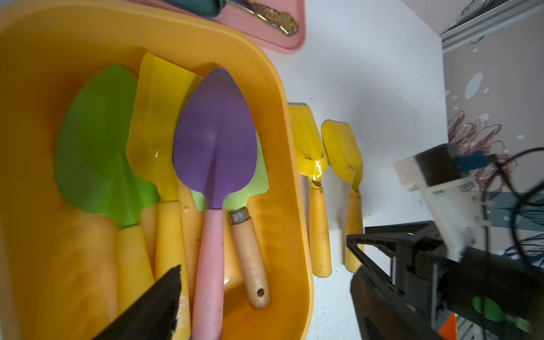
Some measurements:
Q1. Suppose the yellow shovel seen at (310, 152) slid a tiny bit right within the picture. Would its on-screen distance from the purple shovel seen at (216, 136) grow?
A1. yes

Q2. Were this image turned on its side clockwise, would the purple shovel seen at (216, 136) be shown above or below the yellow shovel seen at (310, 152)?
A2. above

